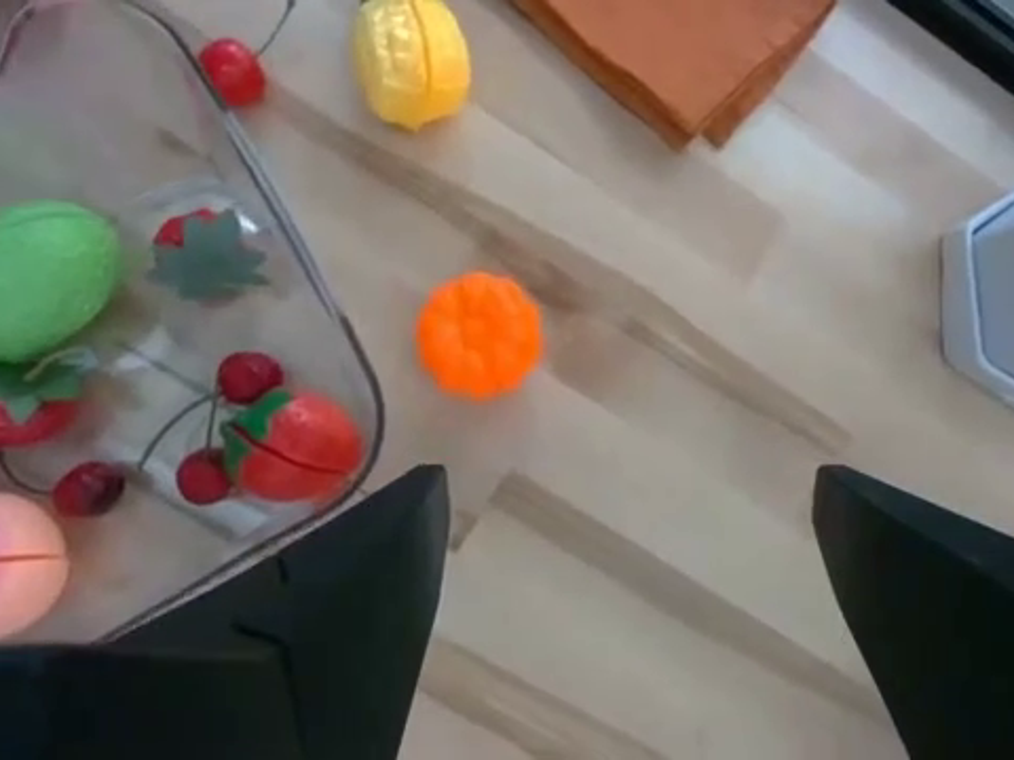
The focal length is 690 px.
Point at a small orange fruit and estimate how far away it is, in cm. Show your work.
Position in the image: (480, 334)
Opposite edges: (478, 271), (478, 400)
Size in pixels = 400 - 271 = 129 px
Physical size ~ 5.3 cm
Distance from the camera = focal length * physical size / size in pixels = 690 * 5.3 / 129 = 28.3 cm
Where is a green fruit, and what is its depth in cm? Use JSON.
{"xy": [17, 277], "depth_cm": 23.8}
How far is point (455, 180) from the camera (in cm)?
31.8
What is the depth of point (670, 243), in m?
0.333
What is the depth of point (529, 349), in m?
0.281
